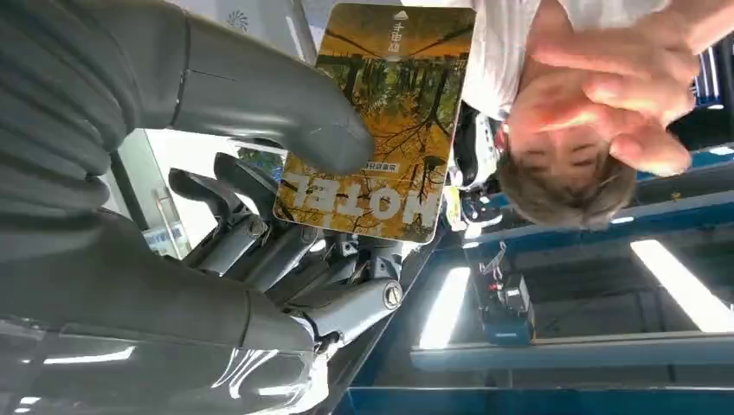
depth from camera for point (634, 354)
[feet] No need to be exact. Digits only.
7
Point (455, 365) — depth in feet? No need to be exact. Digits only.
8
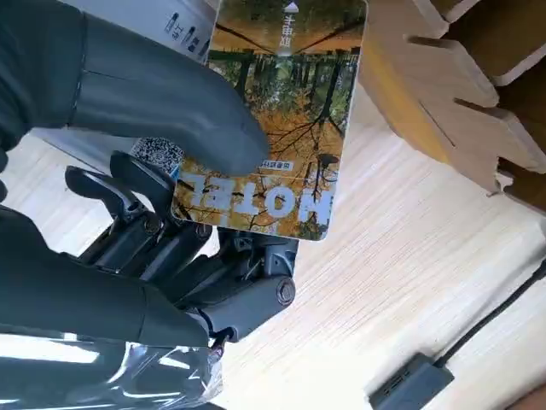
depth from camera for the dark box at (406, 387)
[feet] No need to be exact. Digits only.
1
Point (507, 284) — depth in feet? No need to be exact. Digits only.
1
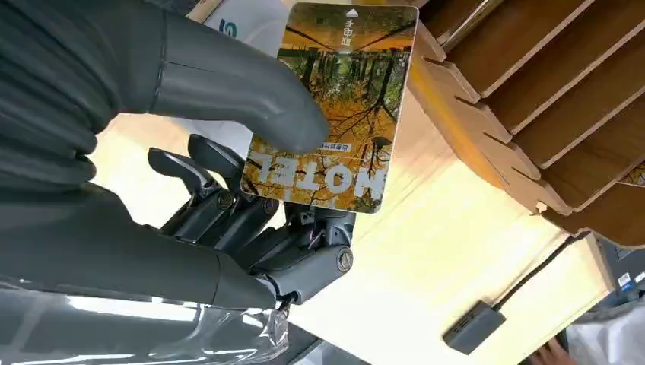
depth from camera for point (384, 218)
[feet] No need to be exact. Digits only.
1
